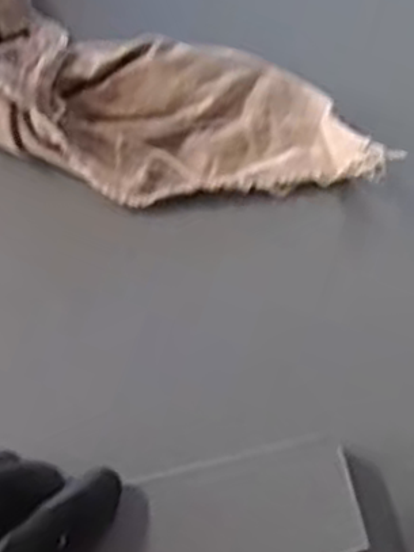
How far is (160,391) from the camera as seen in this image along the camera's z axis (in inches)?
18.70

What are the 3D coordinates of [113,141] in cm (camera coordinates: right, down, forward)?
(-4.5, -6.6, 49.3)

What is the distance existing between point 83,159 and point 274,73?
0.108 meters

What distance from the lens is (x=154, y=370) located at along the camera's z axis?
47.7 cm

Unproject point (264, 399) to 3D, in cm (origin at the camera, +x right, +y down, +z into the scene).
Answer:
(2.6, 5.6, 46.4)

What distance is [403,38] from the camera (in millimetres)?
772

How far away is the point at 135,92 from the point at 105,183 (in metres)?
0.053

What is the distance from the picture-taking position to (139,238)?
0.485 m

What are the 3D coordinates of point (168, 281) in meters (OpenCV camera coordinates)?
(-0.018, 0.002, 0.480)

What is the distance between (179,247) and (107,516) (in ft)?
0.447

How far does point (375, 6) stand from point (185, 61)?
30.8 centimetres

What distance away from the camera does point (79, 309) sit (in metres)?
0.489

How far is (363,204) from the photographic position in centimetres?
48.3

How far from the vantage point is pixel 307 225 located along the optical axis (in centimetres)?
47.9

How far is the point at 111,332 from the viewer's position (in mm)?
484

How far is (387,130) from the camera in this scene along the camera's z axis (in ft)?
2.604

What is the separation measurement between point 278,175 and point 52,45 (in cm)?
13.3

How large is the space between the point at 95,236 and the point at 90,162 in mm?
36
